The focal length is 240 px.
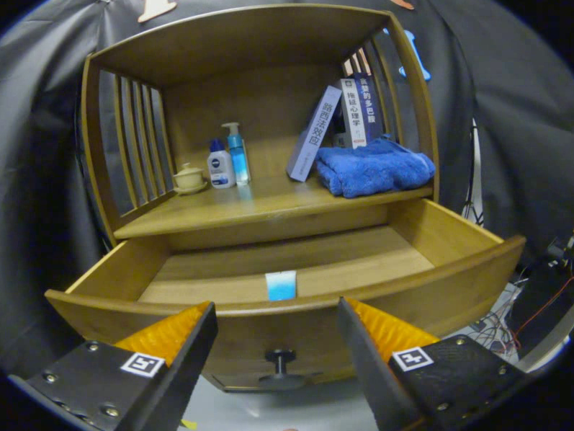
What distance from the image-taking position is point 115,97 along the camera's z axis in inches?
12.43

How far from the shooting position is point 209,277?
37.4 cm

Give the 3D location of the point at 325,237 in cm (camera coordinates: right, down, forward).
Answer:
(7.9, 5.1, 47.1)

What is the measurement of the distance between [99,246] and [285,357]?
73.1 cm

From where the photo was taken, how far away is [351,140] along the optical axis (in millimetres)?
470

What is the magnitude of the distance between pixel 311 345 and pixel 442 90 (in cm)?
104.4

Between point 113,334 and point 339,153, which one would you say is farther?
point 339,153

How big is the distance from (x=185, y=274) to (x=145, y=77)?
530 mm

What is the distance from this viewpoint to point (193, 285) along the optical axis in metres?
0.353

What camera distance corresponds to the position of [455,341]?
64mm

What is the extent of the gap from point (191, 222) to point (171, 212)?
0.338ft

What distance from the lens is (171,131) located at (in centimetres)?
57.5

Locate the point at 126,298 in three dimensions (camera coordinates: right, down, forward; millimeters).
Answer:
(-250, 151, 285)

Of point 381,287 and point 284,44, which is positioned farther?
point 284,44

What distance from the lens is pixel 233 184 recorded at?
22.21 inches

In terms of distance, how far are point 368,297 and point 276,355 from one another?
0.312ft

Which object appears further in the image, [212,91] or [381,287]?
[212,91]

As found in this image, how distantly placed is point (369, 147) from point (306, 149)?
12.9 cm

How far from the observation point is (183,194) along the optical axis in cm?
54.6

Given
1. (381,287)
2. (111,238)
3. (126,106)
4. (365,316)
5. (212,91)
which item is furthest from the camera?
(212,91)

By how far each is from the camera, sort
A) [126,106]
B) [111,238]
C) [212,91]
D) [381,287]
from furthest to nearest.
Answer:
[212,91]
[126,106]
[111,238]
[381,287]

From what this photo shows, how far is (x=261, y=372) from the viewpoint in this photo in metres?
0.185

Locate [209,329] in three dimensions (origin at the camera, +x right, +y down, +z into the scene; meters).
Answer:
(-0.044, 0.076, 0.116)
